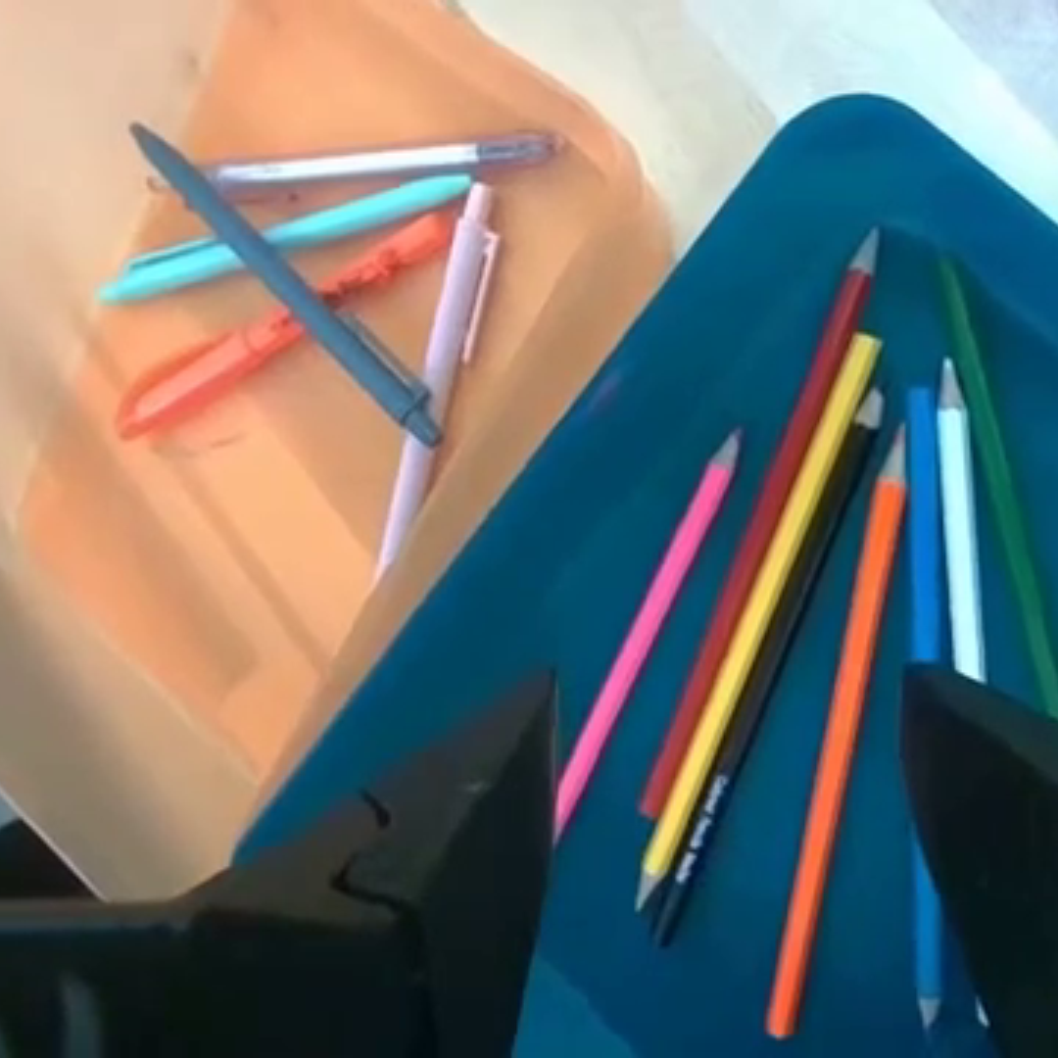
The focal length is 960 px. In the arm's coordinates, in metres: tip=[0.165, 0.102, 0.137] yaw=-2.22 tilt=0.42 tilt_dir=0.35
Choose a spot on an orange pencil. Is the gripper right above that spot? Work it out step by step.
Orange pencil: pixel (891, 486)
Where the gripper would land: (874, 535)
Gap right in the picture ≈ 0.003 m
Gap up in the picture ≈ 0.012 m
Picture right, in the arm's axes = (cos(yaw), sin(yaw)) = (cos(-2.22), sin(-2.22)) = (-0.605, -0.797)
Picture up, in the arm's axes = (-sin(yaw), cos(yaw)) = (0.797, -0.605)
Move = gap right × picture right + gap up × picture up = 0.003 × (-0.605, -0.797) + 0.012 × (0.797, -0.605) = (0.008, -0.010) m
Goal = tip + move = (0.165, 0.102) + (0.008, -0.010) = (0.173, 0.092) m
Length of the move = √(0.008² + (-0.010)²) = 0.013 m
Lined up (within 0.02 m)? 0.013 < 0.02, so yes
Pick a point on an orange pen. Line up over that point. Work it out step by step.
Orange pen: pixel (174, 392)
Where the gripper would land: (874, 535)
Gap right in the picture ≈ -0.231 m
Gap up in the picture ≈ 0.037 m
Picture right, in the arm's axes = (cos(yaw), sin(yaw)) = (cos(-2.22), sin(-2.22)) = (-0.605, -0.797)
Picture up, in the arm's axes = (-sin(yaw), cos(yaw)) = (0.797, -0.605)
Move = gap right × picture right + gap up × picture up = -0.231 × (-0.605, -0.797) + 0.037 × (0.797, -0.605) = (0.169, 0.162) m
Goal = tip + move = (0.165, 0.102) + (0.169, 0.162) = (0.334, 0.264) m
Length of the move = √(0.169² + 0.162²) = 0.234 m
Lined up before the move (within 0.02 m)? 0.234 ≥ 0.02, so no
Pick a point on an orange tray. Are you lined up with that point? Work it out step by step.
Orange tray: pixel (101, 592)
Where the gripper would land: (874, 535)
Gap right in the picture ≈ -0.275 m
Gap up in the picture ≈ -0.036 m
Picture right, in the arm's axes = (cos(yaw), sin(yaw)) = (cos(-2.22), sin(-2.22)) = (-0.605, -0.797)
Picture up, in the arm's axes = (-sin(yaw), cos(yaw)) = (0.797, -0.605)
Move = gap right × picture right + gap up × picture up = -0.275 × (-0.605, -0.797) + (-0.036) × (0.797, -0.605) = (0.138, 0.241) m
Goal = tip + move = (0.165, 0.102) + (0.138, 0.241) = (0.303, 0.343) m
Length of the move = √(0.138² + 0.241²) = 0.278 m
Lined up (within 0.02 m)? 0.278 ≥ 0.02, so no
